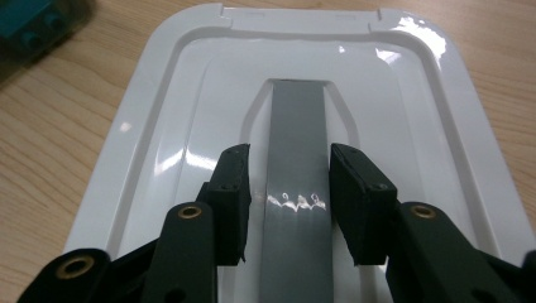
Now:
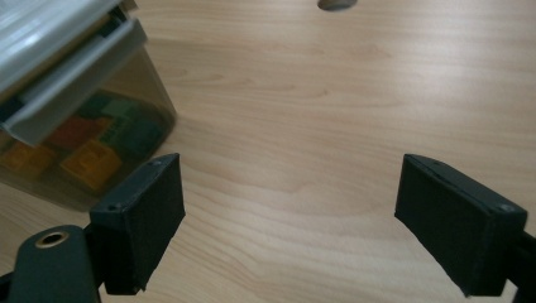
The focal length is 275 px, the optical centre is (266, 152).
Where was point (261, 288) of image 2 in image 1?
hidden
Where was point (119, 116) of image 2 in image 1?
out of view
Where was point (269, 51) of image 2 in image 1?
out of view
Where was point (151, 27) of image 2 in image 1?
out of view
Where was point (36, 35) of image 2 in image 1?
out of view
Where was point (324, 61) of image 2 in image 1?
out of view
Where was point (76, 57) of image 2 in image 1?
out of view
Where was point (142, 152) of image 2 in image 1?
[23, 42]
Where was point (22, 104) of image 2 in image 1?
out of view
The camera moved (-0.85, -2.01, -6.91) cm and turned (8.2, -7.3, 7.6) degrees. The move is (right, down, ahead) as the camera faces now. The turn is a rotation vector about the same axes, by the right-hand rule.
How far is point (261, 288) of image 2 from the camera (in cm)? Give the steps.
In image 1: hidden, so can't triangulate
Depth by eye ≈ 16.9 cm
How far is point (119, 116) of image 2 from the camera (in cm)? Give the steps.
In image 1: out of view, so can't triangulate
Depth by eye ≈ 20.4 cm
